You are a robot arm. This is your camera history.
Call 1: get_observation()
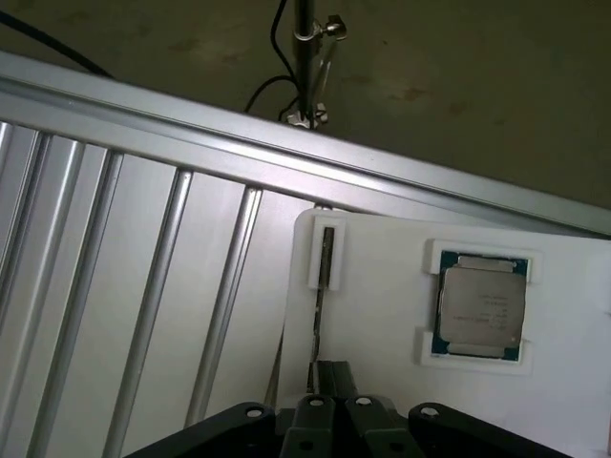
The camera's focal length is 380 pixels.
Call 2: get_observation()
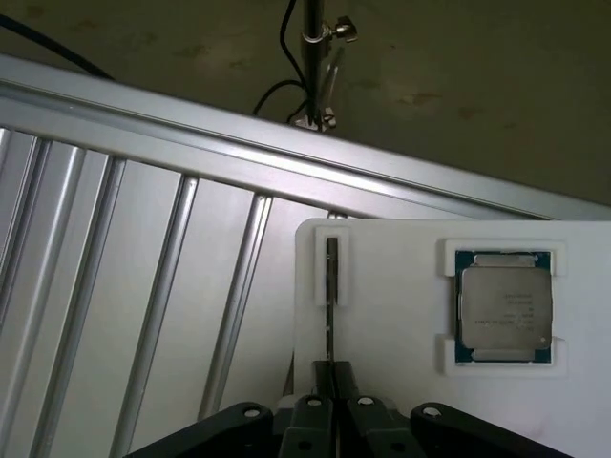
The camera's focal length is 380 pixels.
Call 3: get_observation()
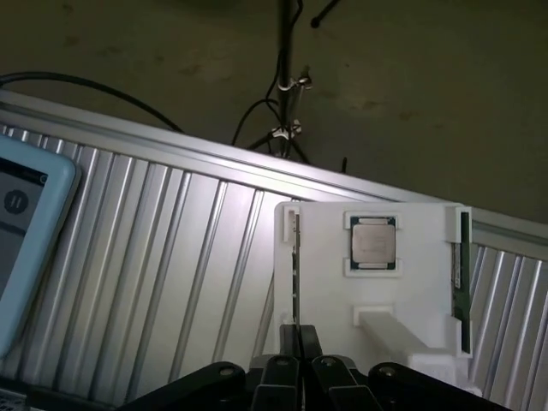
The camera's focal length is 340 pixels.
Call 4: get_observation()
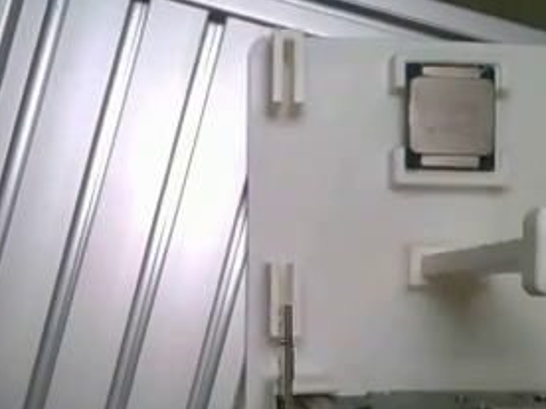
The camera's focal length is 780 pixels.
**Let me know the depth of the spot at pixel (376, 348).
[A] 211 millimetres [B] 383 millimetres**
[B]

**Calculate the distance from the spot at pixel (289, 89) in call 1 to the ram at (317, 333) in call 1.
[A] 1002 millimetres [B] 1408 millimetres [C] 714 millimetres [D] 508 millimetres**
[A]

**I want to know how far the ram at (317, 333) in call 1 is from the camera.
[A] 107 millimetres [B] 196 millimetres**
[B]

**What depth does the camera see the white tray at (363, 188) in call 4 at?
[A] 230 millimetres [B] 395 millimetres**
[B]

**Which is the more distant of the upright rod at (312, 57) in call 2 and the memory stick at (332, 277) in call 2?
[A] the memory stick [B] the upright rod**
[B]

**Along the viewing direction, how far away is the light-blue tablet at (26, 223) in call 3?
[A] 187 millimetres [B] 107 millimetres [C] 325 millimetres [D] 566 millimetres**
[C]

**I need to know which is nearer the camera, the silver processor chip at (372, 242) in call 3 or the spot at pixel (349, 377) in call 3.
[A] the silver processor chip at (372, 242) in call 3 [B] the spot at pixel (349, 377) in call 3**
[B]

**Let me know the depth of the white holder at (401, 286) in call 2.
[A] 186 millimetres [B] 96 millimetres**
[A]

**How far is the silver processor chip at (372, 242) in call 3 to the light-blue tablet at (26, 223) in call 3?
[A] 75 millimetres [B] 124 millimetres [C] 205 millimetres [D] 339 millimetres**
[D]

